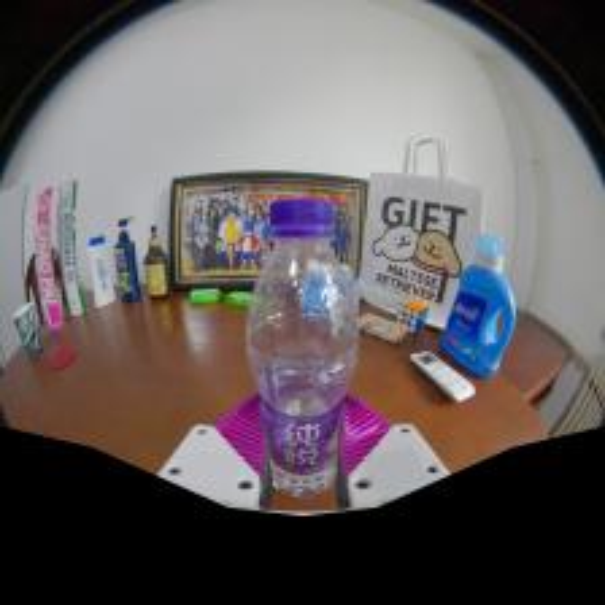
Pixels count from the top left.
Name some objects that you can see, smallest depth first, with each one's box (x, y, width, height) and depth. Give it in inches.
blue detergent bottle: [440, 235, 76, 143], 13.4 in
white remote control: [411, 351, 64, 51], 13.9 in
rubik's cube: [397, 300, 32, 32], 18.3 in
white gift bag: [359, 138, 124, 192], 18.5 in
dark blue pump bottle: [113, 216, 27, 86], 19.2 in
brown glass bottle: [143, 227, 27, 70], 21.7 in
small green box: [227, 292, 24, 16], 22.0 in
small green box: [189, 289, 32, 16], 22.3 in
framed group photo: [170, 173, 197, 116], 24.5 in

